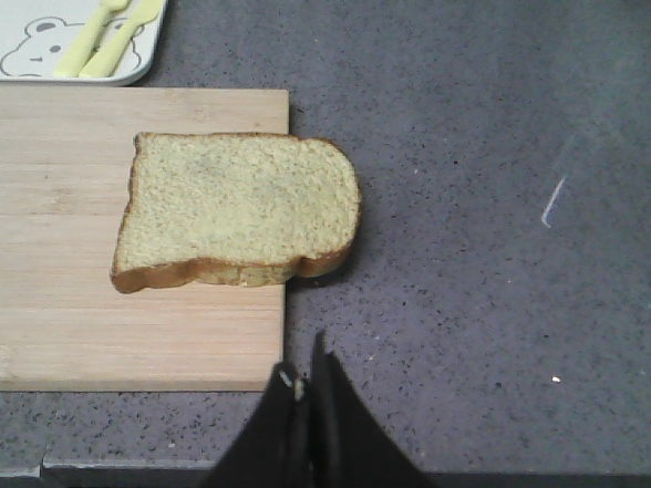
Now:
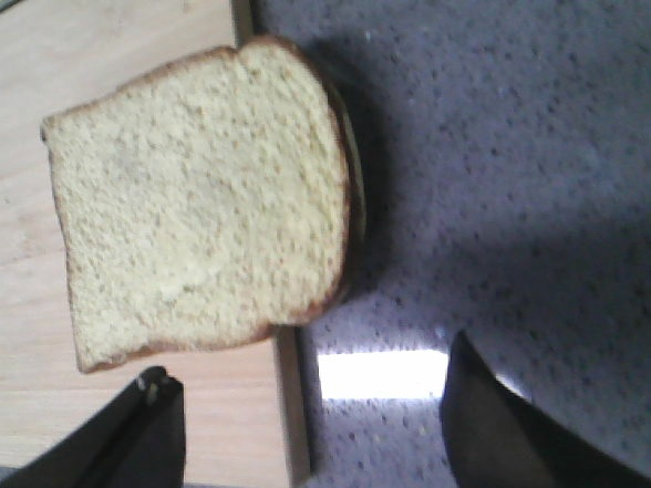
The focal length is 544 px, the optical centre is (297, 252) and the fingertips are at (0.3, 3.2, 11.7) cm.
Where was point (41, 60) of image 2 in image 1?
[127, 116]
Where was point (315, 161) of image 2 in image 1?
[343, 191]
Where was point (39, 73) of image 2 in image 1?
[121, 121]
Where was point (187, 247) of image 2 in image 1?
[246, 212]
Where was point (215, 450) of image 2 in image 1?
[214, 352]
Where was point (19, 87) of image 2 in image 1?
[97, 123]
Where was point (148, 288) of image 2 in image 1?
[205, 229]
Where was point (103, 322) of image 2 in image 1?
[153, 244]
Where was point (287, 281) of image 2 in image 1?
[316, 238]
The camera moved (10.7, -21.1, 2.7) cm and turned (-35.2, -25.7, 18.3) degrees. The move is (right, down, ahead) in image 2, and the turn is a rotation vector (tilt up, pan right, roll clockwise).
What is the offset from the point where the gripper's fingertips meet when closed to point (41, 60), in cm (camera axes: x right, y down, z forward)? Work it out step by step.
Match in image 1: (127, 116)
Lens distortion: small
With the camera's turn undone = (127, 116) rotated by (35.2, 25.7, -18.3) degrees = (251, -291)
Parallax in y = -291 - 60 = -351 px
Pixels from centre = -291 - 252 = -543 px
Depth = (focal length * move down - pixels from centre * move ahead) / parallax = (544 * (-21.1) - (-543) * 2.7) / (-351) = (-11478.4 - (-1466.1)) / (-351) = -10012.3 / (-351) = 28.5 cm
Right of the camera = (x - centre x) * depth / focal length = (41 - 297) * 28.5 / 544 = -13.4 cm
Down from the camera = (y - centre y) * depth / focal length = (60 - 252) * 28.5 / 544 = -10.1 cm
From the fingertips = (right, down, depth) - fingertips = (-13.4, -10.1, 28.5) - (0.3, 3.2, 11.7) = (-13.7, -13.3, 16.8) cm
Would the fingertips close on that exact spot? no
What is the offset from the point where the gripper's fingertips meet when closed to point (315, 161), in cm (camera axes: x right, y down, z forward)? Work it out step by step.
Match in image 1: (343, 191)
Lens distortion: small
With the camera's turn undone = (343, 191) rotated by (35.2, 25.7, -18.3) degrees = (584, -364)
Parallax in y = -364 - 161 = -525 px
Pixels from centre = -364 - 252 = -616 px
Depth = (focal length * move down - pixels from centre * move ahead) / parallax = (544 * (-21.1) - (-616) * 2.7) / (-525) = (-11478.4 - (-1663.2)) / (-525) = -9815.2 / (-525) = 18.7 cm
Right of the camera = (x - centre x) * depth / focal length = (315 - 297) * 18.7 / 544 = 0.6 cm
Down from the camera = (y - centre y) * depth / focal length = (161 - 252) * 18.7 / 544 = -3.1 cm
From the fingertips = (right, down, depth) - fingertips = (0.6, -3.1, 18.7) - (0.3, 3.2, 11.7) = (0.3, -6.3, 7.0) cm
Would the fingertips close on that exact spot? no
